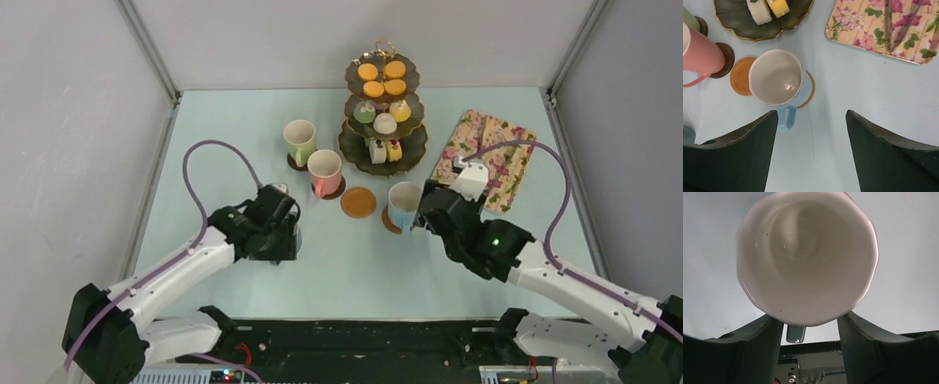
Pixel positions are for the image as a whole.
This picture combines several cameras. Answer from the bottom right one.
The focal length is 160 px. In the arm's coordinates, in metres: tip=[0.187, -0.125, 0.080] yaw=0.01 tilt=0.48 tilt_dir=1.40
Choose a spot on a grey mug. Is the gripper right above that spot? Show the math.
Grey mug: pixel (807, 260)
Going straight down, the gripper lands at: (806, 281)
Error right in the image ≈ 0.001 m
Error up in the image ≈ 0.032 m
Image right, in the arm's axes = (cos(yaw), sin(yaw)) = (cos(0.01), sin(0.01)) = (1.000, 0.010)
Image up, in the arm's axes = (-sin(yaw), cos(yaw)) = (-0.010, 1.000)
Move = error right × image right + error up × image up = 0.001 × (1.000, 0.010) + 0.032 × (-0.010, 1.000) = (0.001, 0.032) m
Target = tip + move = (0.187, -0.125) + (0.001, 0.032) = (0.188, -0.093) m
Distance to move = √(0.001² + 0.032²) = 0.032 m
Lined up (within 0.02 m)? 0.032 ≥ 0.02, so no
